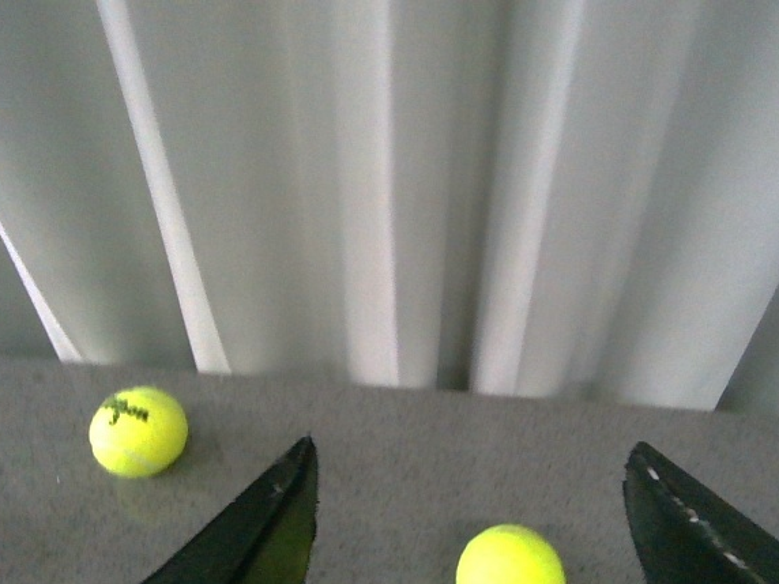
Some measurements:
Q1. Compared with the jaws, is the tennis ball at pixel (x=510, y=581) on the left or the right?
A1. right

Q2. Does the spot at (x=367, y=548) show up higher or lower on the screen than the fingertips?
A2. lower

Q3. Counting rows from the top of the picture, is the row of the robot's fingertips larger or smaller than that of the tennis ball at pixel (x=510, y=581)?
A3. smaller

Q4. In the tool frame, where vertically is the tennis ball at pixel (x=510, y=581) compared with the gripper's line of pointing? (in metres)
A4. down: 0.212

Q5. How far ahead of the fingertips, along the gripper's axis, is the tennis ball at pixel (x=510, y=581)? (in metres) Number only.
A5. 0.123

